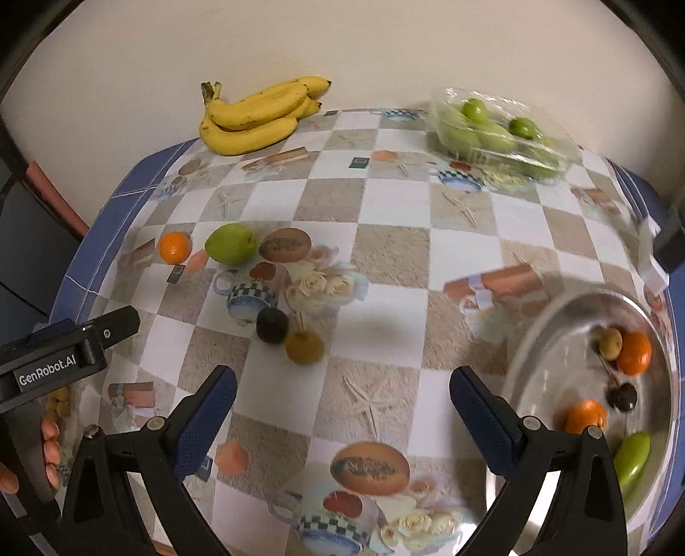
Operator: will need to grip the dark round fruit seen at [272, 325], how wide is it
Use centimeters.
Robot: About 2.5 centimetres, judging by the image.
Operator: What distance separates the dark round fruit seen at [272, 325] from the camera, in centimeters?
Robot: Estimated at 18.9 centimetres.
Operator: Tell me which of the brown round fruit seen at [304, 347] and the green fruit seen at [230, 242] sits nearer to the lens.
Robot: The brown round fruit is closer to the camera.
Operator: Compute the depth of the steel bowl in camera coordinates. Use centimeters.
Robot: It's 14.5 centimetres away.
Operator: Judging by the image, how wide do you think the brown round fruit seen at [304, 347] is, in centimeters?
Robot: Close to 2.8 centimetres.
